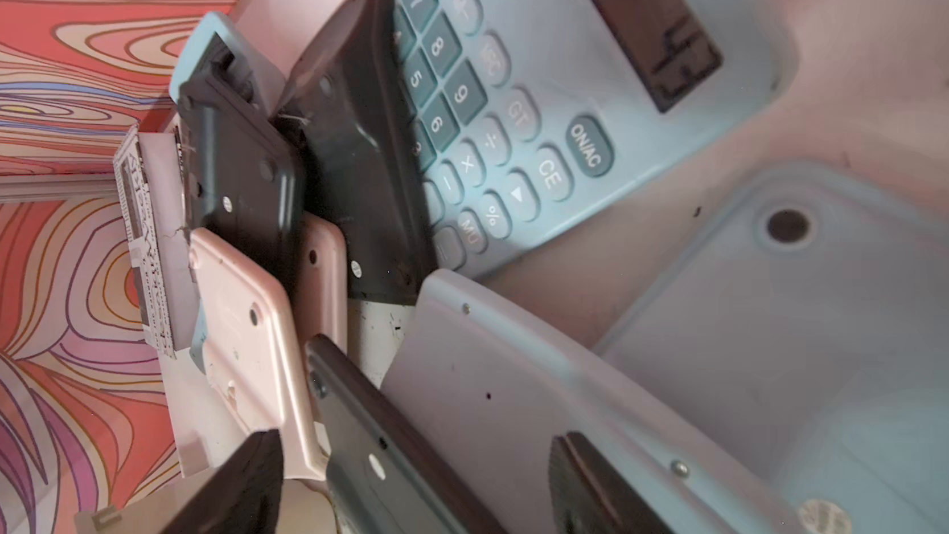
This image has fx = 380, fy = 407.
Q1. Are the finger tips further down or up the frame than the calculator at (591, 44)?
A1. down

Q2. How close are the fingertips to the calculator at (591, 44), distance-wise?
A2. approx. 0.112 metres

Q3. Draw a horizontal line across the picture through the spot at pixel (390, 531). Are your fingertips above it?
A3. yes

